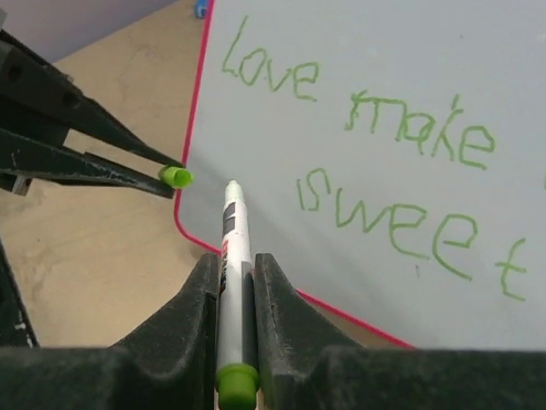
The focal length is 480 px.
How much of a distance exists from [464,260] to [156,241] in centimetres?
31.0

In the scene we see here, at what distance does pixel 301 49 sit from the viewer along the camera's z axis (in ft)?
1.227

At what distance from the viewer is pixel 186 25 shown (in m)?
0.728

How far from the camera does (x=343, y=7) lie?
35.3 cm

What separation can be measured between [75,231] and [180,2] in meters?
0.430

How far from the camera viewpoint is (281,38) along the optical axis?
1.244 ft

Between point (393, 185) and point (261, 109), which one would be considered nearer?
point (393, 185)

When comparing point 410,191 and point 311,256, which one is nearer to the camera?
point 410,191

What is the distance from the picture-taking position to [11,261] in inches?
20.50

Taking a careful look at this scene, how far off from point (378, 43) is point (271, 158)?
0.408 ft

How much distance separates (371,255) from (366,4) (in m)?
0.189

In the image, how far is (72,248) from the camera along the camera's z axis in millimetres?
522

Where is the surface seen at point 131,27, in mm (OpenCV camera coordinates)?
(-223, -280, 746)

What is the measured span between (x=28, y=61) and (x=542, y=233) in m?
0.327

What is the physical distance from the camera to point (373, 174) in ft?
1.229

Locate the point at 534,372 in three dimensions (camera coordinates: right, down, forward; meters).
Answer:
(0.018, 0.012, 0.035)

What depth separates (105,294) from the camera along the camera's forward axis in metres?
0.486

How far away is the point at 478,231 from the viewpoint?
13.80 inches

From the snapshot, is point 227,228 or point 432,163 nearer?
point 227,228

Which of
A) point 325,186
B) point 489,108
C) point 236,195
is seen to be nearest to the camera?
point 236,195

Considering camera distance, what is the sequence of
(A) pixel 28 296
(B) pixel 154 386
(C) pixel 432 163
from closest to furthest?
(B) pixel 154 386, (C) pixel 432 163, (A) pixel 28 296

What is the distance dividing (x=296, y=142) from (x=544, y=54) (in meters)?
0.179

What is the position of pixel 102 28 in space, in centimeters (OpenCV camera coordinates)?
(-27.3, -28.1, 75.1)
